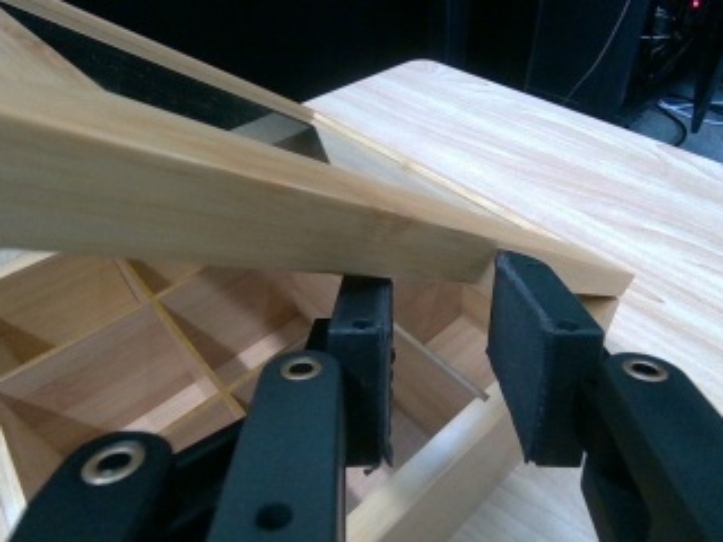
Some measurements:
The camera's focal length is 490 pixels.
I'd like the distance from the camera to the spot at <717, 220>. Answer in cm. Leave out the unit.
34.7
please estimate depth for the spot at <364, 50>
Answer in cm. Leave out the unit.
99.8
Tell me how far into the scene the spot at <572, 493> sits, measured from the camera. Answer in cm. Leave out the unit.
21.9
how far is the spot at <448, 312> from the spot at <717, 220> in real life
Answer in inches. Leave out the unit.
9.1
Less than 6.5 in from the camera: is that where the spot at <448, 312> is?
no
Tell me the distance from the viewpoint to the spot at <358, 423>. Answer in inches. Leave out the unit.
3.0
